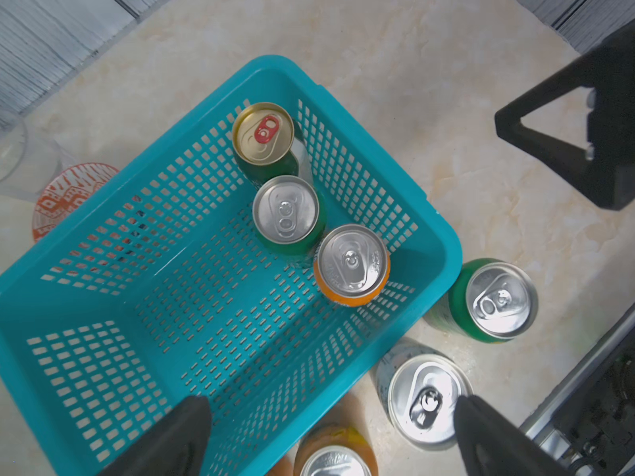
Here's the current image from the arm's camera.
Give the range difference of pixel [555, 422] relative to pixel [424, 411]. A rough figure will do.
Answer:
11 cm.
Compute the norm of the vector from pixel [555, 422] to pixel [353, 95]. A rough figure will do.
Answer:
43 cm.
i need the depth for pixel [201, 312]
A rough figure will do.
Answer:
32 cm.
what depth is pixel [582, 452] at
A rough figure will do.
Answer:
26 cm.
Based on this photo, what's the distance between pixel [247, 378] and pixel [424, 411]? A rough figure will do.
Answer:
21 cm.
